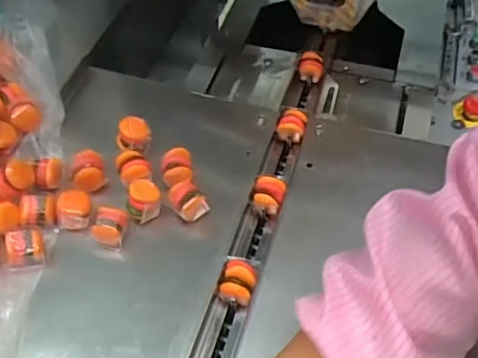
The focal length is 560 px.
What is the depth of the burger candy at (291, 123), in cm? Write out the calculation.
Opposite edges: (296, 108), (285, 141)
Real size ≈ 3.9 cm
Size in the image = √((296 − 285)² + (141 − 108)²) = 35 px
Depth = focal length × real size / size in the image = 560 × 3.9 / 35 = 62.4 cm
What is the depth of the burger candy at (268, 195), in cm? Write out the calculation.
Opposite edges: (274, 176), (262, 212)
Real size ≈ 3.8 cm
Size in the image = √((274 − 262)² + (212 − 176)²) = 38 px
Depth = focal length × real size / size in the image = 560 × 3.8 / 38 = 56.0 cm
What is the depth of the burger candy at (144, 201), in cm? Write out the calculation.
Opposite edges: (143, 178), (143, 224)
Real size ≈ 4.3 cm
Size in the image = 224 − 178 = 46 px
Depth = focal length × real size / size in the image = 560 × 4.3 / 46 = 52.3 cm
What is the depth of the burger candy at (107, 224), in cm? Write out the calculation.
Opposite edges: (115, 207), (103, 246)
Real size ≈ 3.7 cm
Size in the image = √((115 − 103)² + (246 − 207)²) = 41 px
Depth = focal length × real size / size in the image = 560 × 3.7 / 41 = 50.5 cm
